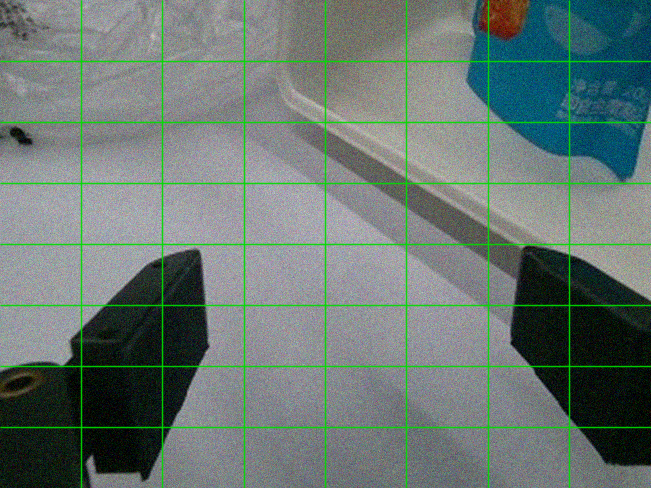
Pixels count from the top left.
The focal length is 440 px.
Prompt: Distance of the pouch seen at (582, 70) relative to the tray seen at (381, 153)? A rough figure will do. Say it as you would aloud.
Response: nine centimetres

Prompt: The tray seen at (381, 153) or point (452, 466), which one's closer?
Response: point (452, 466)

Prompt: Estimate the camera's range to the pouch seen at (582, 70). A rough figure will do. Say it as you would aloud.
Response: eighteen centimetres

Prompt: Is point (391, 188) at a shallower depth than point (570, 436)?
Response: nope

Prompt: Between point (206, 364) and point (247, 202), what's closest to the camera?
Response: point (206, 364)

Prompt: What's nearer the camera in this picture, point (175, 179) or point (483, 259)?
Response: point (483, 259)

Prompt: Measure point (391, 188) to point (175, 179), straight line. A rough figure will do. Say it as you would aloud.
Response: nine centimetres

